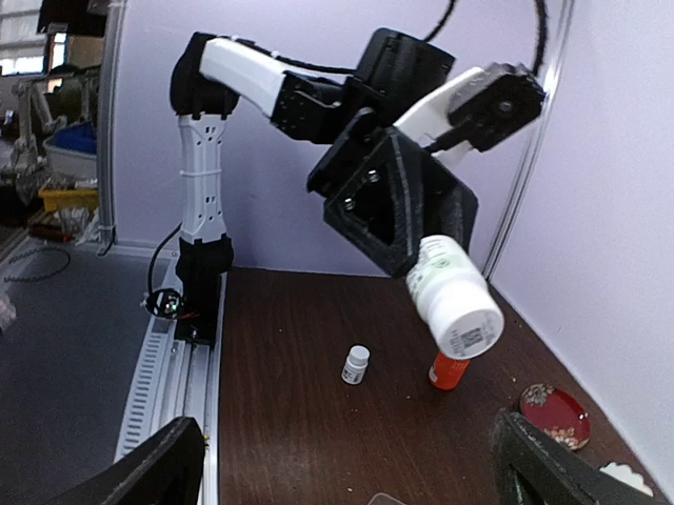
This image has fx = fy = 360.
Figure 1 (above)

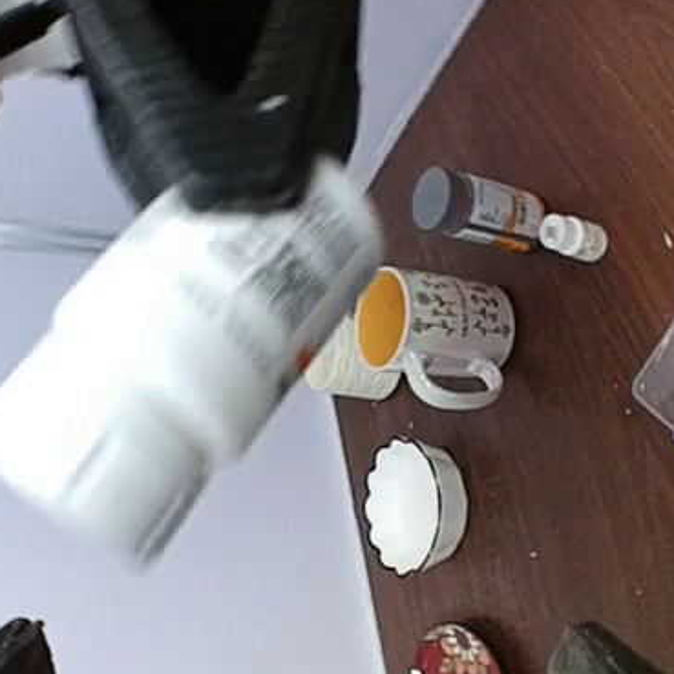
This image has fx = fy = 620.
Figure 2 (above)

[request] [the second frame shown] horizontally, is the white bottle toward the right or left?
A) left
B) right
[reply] A) left
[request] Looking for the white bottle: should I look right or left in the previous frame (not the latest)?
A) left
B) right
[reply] B) right
